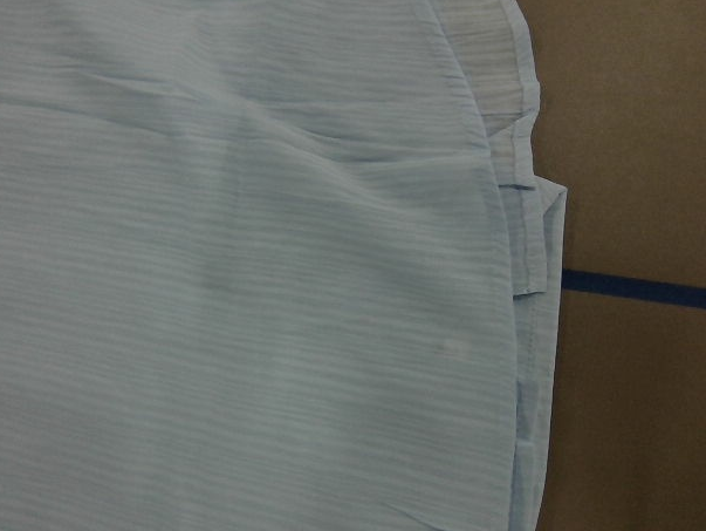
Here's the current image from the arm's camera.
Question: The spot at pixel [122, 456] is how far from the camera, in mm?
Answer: The camera is 279 millimetres from the spot at pixel [122, 456].

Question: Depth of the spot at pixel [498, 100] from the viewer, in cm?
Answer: The camera is 27.9 centimetres from the spot at pixel [498, 100].

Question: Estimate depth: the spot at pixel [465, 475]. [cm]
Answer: It's 25.0 centimetres away.

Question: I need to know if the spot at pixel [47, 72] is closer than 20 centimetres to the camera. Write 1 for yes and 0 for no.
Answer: 0

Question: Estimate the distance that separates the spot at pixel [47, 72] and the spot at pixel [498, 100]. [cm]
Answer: Somewhere around 26.6 centimetres.

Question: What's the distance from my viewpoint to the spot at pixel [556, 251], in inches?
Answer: 10.2 inches from the camera.

